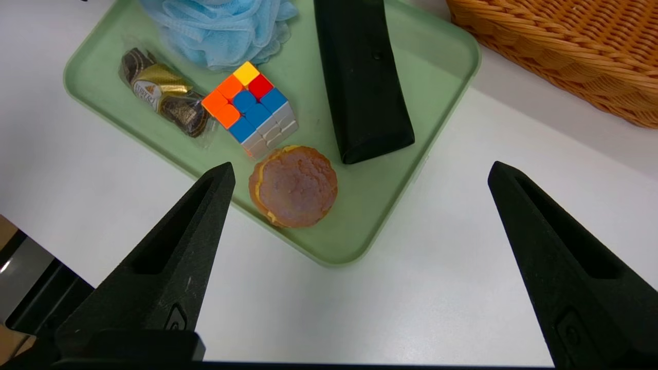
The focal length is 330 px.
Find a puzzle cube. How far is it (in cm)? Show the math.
Location: (248, 104)
Edge pixels: (230, 133), (277, 88)
Span in the image = √((277 − 230)² + (133 − 88)²) = 65 px
Physical span ≈ 5.5 cm
Depth = focal length × physical span / span in the image = 330 × 5.5 / 65 = 27.9 cm
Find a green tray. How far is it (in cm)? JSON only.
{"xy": [435, 48], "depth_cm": 34.2}
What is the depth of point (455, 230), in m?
0.307
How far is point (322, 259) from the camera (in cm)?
31.0
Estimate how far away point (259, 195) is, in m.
0.278
